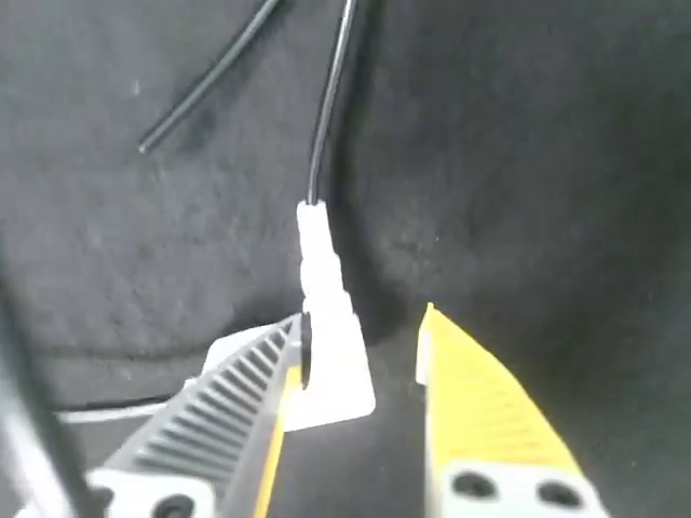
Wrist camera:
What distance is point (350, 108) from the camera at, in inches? roughly 5.0 in
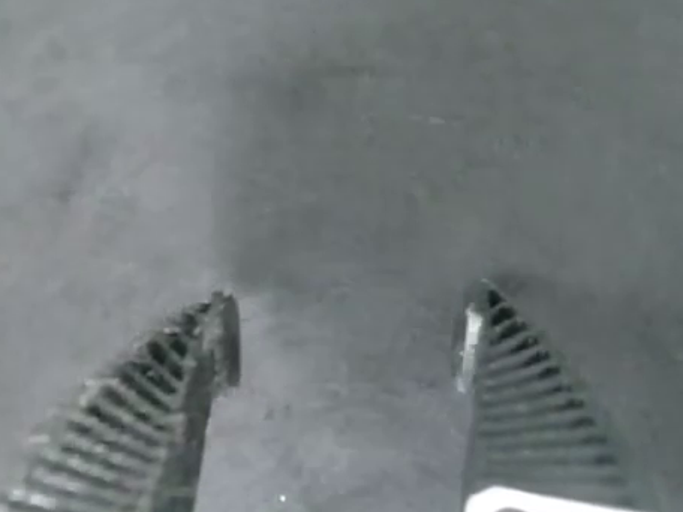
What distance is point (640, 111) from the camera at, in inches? roughly 4.8 in
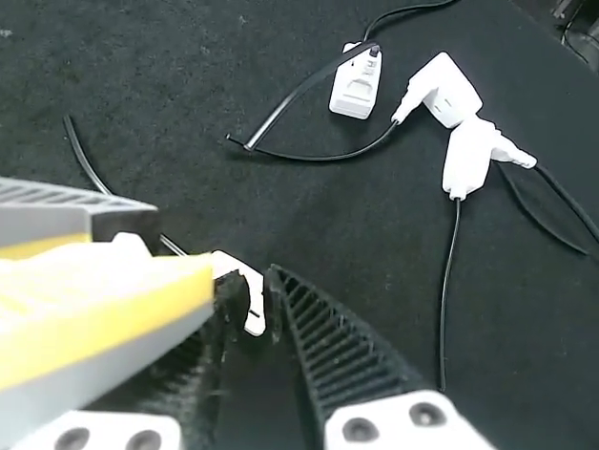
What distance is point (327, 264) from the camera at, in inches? roughly 10.9 in
